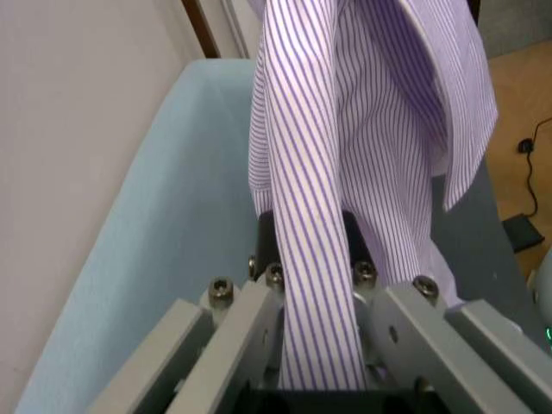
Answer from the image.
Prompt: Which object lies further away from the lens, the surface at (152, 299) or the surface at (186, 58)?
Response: The surface at (186, 58), by depth.

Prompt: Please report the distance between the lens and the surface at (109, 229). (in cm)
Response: 51.0 centimetres.

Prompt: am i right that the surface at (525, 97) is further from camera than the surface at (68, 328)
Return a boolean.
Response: True

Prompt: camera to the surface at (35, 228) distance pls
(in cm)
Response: Estimated at 41.4 centimetres.

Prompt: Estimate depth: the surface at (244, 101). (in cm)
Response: That's 78.5 centimetres.

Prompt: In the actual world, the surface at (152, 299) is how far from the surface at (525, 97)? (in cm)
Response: About 163.5 centimetres, straight-line.

